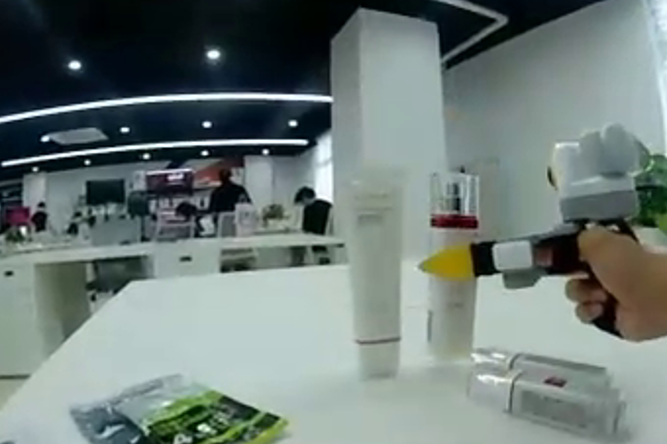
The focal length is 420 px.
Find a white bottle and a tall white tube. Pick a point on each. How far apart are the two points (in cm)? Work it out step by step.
White bottle: pixel (454, 189), depth ≈ 34.5 cm
Tall white tube: pixel (375, 195), depth ≈ 34.8 cm
Offset in the image plane ≈ 6.8 cm
Depth offset = 34.8 − 34.5 = 0.3 cm
Distance = √(offset in the image plane² + depth offset²) = √(6.8² + 0.3²) = 6.8 cm
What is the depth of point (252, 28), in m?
3.133
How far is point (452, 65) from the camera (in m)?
3.776
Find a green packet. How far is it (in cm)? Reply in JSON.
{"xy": [165, 431], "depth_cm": 25.6}
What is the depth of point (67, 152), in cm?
475.4
